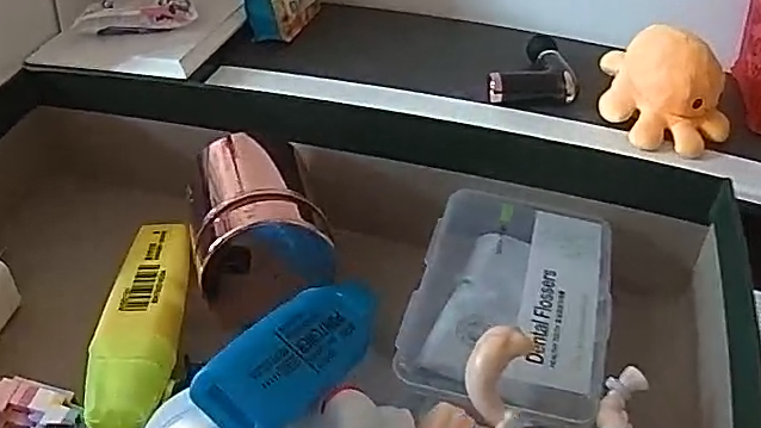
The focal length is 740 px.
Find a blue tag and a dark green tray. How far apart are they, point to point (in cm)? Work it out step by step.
Blue tag: pixel (285, 361), depth ≈ 17.0 cm
Dark green tray: pixel (377, 141), depth ≈ 25.9 cm
Gap in the image plane ≈ 7.2 cm
Depth gap = 25.9 − 17.0 = 8.9 cm
Distance = √(gap in the image plane² + depth gap²) = √(7.2² + 8.9²) = 11.4 cm
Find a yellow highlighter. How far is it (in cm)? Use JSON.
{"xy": [136, 343], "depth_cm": 21.2}
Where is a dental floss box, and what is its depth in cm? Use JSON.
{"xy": [508, 308], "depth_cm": 20.9}
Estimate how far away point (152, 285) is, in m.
0.24
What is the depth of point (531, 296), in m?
0.21
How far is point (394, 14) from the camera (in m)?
1.21
